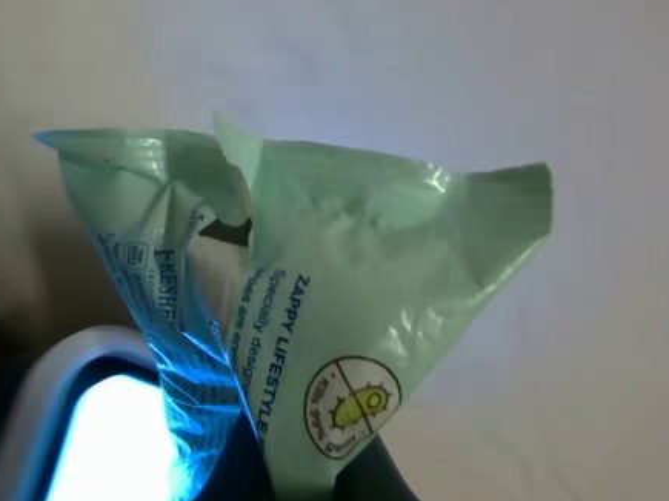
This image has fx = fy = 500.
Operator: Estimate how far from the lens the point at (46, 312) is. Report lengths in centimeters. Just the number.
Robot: 19.8
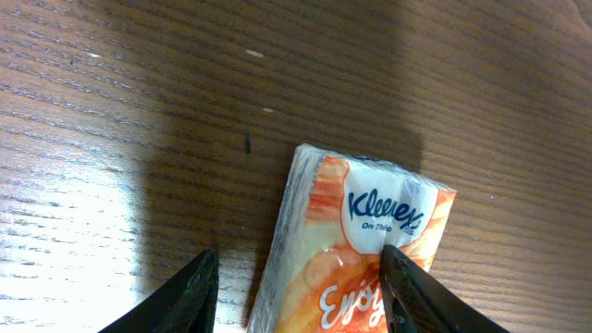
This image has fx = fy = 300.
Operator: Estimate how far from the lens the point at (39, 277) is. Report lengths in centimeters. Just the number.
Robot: 8.6
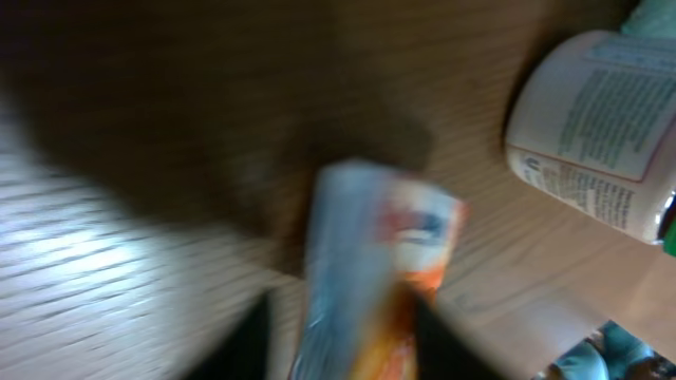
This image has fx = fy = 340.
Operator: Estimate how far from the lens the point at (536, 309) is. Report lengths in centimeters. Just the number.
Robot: 28.8
